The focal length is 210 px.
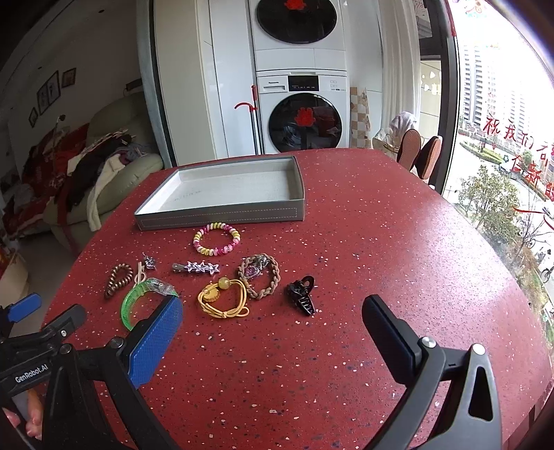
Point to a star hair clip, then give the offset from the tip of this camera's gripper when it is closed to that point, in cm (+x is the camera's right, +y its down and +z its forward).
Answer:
(196, 267), offset (-9.2, 0.1, 11.7)

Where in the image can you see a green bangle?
(131, 300)

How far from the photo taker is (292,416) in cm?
12.0

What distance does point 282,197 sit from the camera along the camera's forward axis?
0.37 m

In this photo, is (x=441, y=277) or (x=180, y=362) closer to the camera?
(x=180, y=362)

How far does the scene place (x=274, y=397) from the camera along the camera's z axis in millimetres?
134

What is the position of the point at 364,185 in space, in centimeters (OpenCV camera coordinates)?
(19.1, -10.4, 39.8)

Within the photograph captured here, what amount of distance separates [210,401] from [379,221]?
319mm

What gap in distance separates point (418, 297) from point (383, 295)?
45 mm

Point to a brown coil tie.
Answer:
[118, 279]

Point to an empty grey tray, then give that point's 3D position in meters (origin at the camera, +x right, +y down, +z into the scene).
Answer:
(222, 215), at (-0.073, -0.032, 0.311)

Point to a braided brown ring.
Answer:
(260, 275)

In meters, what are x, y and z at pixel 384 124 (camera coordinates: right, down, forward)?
(0.737, -0.727, 1.099)

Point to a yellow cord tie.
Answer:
(223, 299)

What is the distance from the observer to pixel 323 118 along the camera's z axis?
1226mm

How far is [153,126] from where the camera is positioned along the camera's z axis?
3.331 ft

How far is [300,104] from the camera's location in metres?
1.17

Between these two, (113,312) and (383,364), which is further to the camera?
(113,312)

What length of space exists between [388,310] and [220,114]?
148.1 cm

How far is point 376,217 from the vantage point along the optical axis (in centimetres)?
30.8

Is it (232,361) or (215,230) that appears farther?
(215,230)

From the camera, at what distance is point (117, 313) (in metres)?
0.20

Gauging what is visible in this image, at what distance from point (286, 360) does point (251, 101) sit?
1446 millimetres
